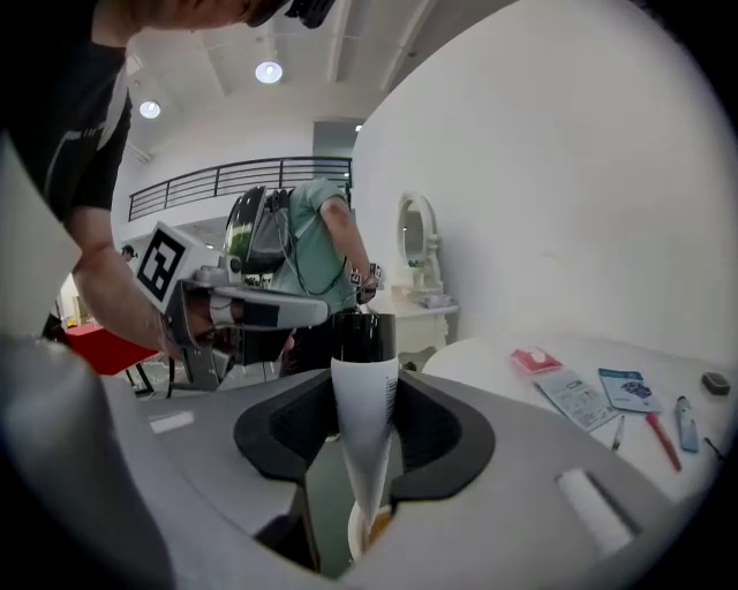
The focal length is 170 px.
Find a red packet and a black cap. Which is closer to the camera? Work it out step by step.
Red packet: at (524, 360), depth ~ 28.1 cm
Black cap: at (362, 337), depth ~ 7.7 cm
Depths: 7.7 < 28.1
Answer: black cap
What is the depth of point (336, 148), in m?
3.638
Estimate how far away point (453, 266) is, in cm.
94.9
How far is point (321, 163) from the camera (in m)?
3.417
